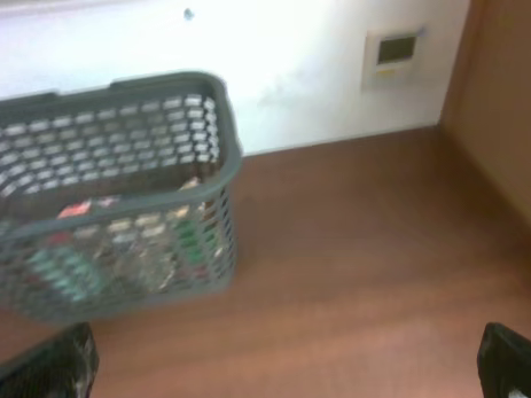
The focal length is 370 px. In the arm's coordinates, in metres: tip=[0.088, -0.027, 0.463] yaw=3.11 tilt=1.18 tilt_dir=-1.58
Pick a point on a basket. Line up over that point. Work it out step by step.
Basket: at (80, 231)
Going straight down, the gripper lands: below the image
Gap right in the image ≈ -0.257 m
Gap up in the image ≈ 0.232 m
Image right, in the arm's axes = (cos(yaw), sin(yaw)) = (cos(3.11), sin(3.11)) = (-1.000, 0.032)
Image up, in the arm's axes = (-sin(yaw), cos(yaw)) = (-0.032, -1.000)
Move = gap right * image right + gap up * image up = -0.257 * (-1.000, 0.032) + 0.232 * (-0.032, -1.000) = (0.250, -0.240) m
Target = tip + move = (0.088, -0.027) + (0.250, -0.240) = (0.338, -0.267) m
Length of the move = sqrt(0.250^2 + (-0.240)^2) = 0.347 m
Lined up before moving (within 0.02 m)? 0.347 >= 0.02, so no
